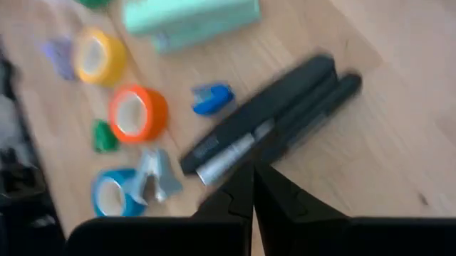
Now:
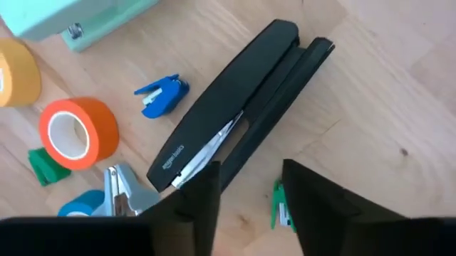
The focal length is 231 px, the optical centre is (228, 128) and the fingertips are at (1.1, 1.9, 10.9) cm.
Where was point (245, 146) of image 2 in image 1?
[270, 154]
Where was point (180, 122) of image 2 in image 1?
[219, 123]
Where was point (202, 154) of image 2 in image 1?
[231, 153]
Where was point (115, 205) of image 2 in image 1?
[146, 182]
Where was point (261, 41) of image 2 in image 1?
[303, 70]
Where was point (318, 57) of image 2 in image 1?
[344, 88]
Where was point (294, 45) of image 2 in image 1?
[329, 77]
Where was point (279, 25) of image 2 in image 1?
[319, 61]
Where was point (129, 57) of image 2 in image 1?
[195, 64]
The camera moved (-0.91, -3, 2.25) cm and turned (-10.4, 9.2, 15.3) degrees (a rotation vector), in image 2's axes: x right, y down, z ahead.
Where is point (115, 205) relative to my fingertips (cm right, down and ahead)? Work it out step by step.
Match in image 1: (146, 182)
Lens distortion: small
Without the rotation = (146, 182) rotated by (10.4, -9.2, -15.3) degrees = (118, 167)
Parallax in y = 167 - 205 = -38 px
Pixels from centre = 167 - 128 = 39 px
Depth = (focal length * move down - pixels from centre * move ahead) / parallax = (231 * (-3) - 39 * 2.25) / (-38) = (-693 - 87.75) / (-38) = -780.75 / (-38) = 20.5 cm
Right of the camera = (x - centre x) * depth / focal length = (115 - 228) * 20.5 / 231 = -10.0 cm
Down from the camera = (y - centre y) * depth / focal length = (205 - 128) * 20.5 / 231 = 6.8 cm
From the fingertips = (right, down, depth) - fingertips = (-10.0, 6.8, 20.5) - (1.1, 1.9, 10.9) = (-11.1, 4.9, 9.6) cm
Would the fingertips close on that exact spot? no
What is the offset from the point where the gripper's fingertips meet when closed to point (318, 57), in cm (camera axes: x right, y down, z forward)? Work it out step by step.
Match in image 1: (344, 88)
Lens distortion: small
Without the rotation = (344, 88) rotated by (10.4, -9.2, -15.3) degrees = (287, 22)
Parallax in y = 22 - 57 = -35 px
Pixels from centre = 22 - 128 = -106 px
Depth = (focal length * move down - pixels from centre * move ahead) / parallax = (231 * (-3) - (-106) * 2.25) / (-35) = (-693 - (-238.5)) / (-35) = -454.5 / (-35) = 13.0 cm
Right of the camera = (x - centre x) * depth / focal length = (318 - 228) * 13.0 / 231 = 5.1 cm
Down from the camera = (y - centre y) * depth / focal length = (57 - 128) * 13.0 / 231 = -4.0 cm
From the fingertips = (right, down, depth) - fingertips = (5.1, -4.0, 13.0) - (1.1, 1.9, 10.9) = (4.0, -5.9, 2.1) cm
Would the fingertips close on that exact spot? no
